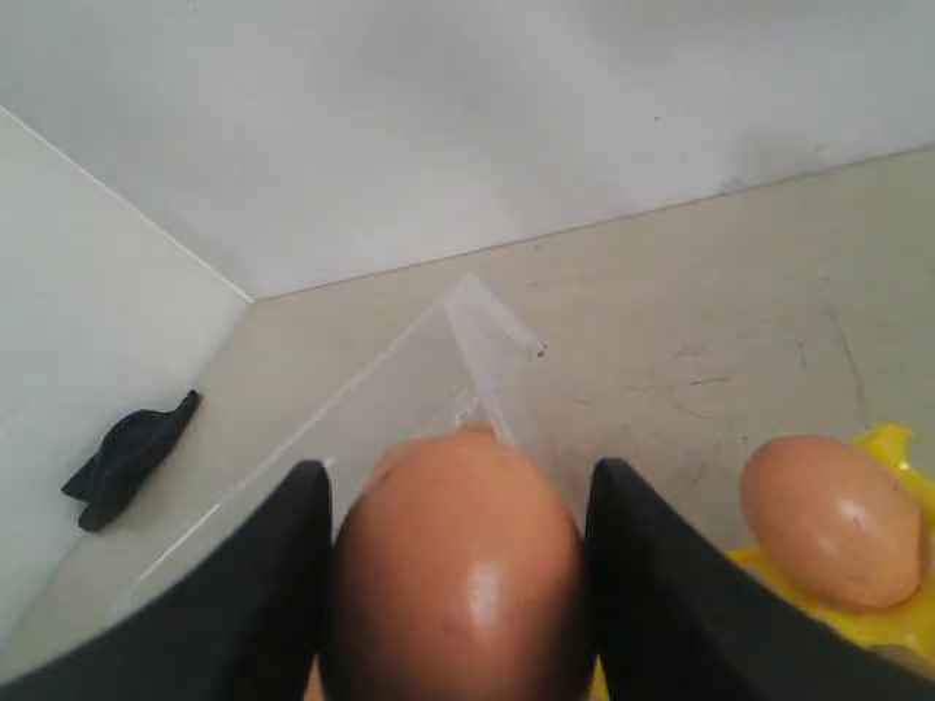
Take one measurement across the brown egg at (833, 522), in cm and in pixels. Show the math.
True span ≈ 4.0 cm
Opposite edges: (784, 570), (886, 472)
Span in pixels = sqrt((886 - 784)^2 + (570 - 472)^2) = 141 px
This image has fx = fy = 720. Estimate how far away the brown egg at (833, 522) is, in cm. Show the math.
Depth = focal length * true span / span in pixels = 720 * 4.0 / 141 = 20.4 cm
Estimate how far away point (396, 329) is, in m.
0.658
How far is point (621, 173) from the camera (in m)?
0.467
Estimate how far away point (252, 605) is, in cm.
7.7
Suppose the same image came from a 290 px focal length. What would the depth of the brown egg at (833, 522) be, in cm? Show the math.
Depth = focal length * true span / span in pixels = 290 * 4.0 / 141 = 8.2 cm
